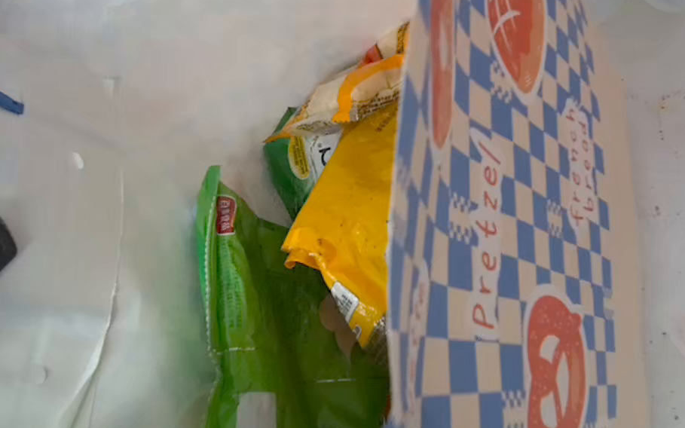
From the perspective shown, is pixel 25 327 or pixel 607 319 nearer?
pixel 25 327

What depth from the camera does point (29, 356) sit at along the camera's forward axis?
0.187m

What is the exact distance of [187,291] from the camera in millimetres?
244

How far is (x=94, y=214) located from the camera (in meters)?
0.220

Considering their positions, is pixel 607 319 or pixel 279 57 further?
pixel 279 57

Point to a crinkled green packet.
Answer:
[296, 337]

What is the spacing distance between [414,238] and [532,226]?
0.069 metres

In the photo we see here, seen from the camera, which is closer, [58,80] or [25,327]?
[25,327]

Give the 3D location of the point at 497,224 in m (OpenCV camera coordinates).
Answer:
(0.043, 0.003, 0.134)

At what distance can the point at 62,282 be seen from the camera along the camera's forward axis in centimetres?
20.2

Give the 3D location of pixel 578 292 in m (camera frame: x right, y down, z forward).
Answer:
(0.090, 0.028, 0.183)

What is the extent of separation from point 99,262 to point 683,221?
324 millimetres

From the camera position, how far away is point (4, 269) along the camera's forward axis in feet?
0.622

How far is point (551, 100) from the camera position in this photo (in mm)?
175

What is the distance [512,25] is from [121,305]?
179mm

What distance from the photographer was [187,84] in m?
0.268

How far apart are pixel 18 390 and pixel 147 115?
0.125m

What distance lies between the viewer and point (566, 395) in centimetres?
16.3
